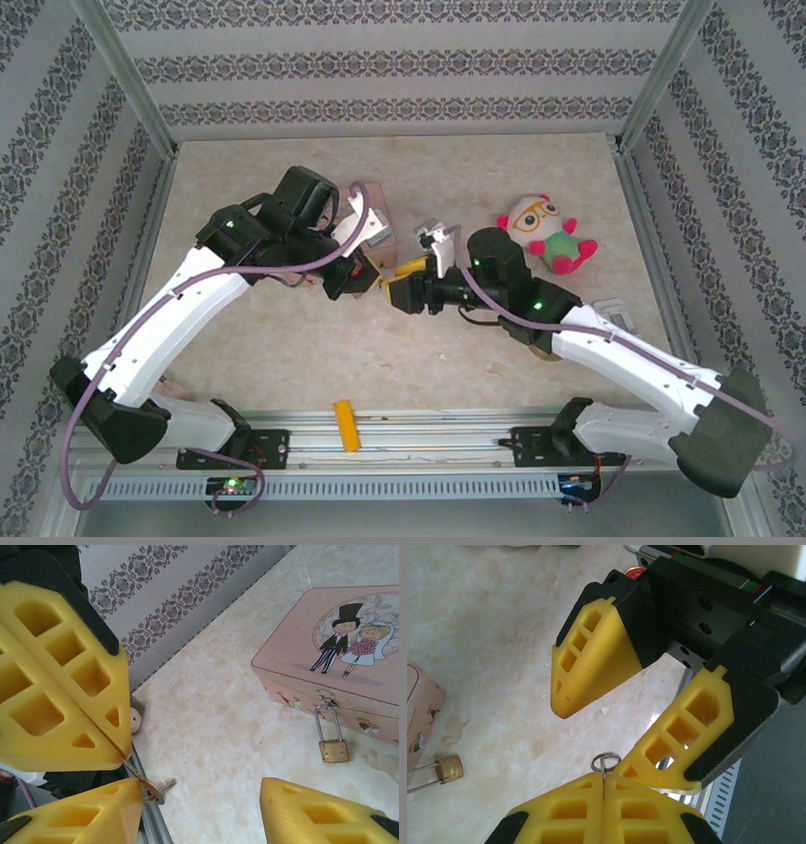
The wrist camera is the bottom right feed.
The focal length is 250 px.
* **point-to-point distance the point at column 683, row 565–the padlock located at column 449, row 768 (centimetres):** 33.1
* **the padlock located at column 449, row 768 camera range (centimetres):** 30.0
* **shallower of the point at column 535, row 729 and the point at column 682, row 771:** point at column 682, row 771
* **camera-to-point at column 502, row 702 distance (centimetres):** 35.6
